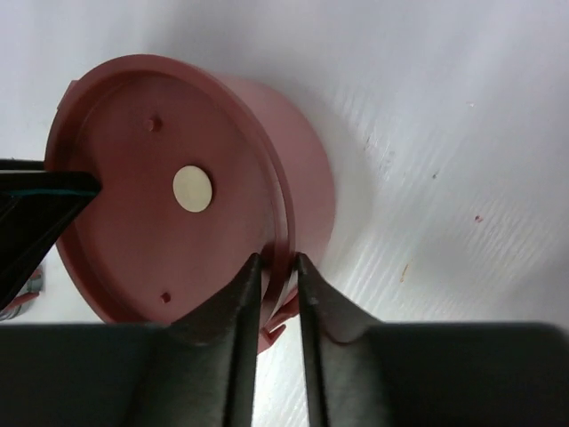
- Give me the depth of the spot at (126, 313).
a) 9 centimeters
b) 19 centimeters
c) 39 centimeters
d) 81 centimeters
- b
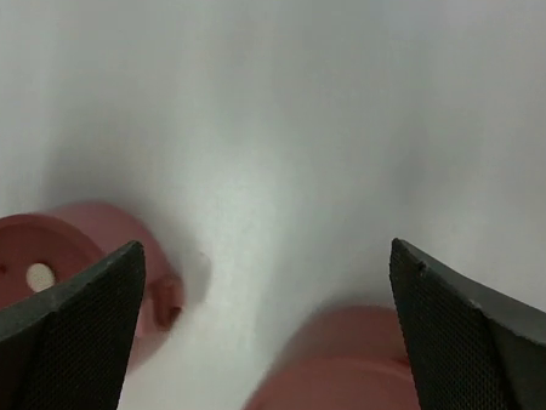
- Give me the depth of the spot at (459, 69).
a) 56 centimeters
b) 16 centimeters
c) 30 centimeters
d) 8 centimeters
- c
